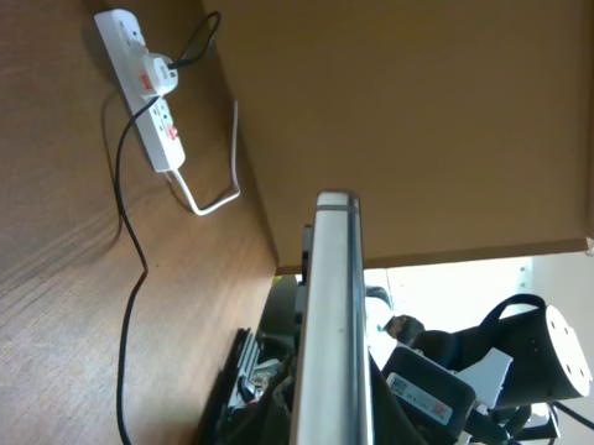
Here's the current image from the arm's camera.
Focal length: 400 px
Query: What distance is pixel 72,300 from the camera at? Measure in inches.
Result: roughly 16.0 in
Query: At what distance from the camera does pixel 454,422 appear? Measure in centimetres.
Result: roughly 16.4 cm
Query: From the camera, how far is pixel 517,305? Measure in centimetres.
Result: roughly 26.8 cm
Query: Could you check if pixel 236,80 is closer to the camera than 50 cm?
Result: no
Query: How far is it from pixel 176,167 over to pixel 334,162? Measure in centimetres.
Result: roughly 44.5 cm
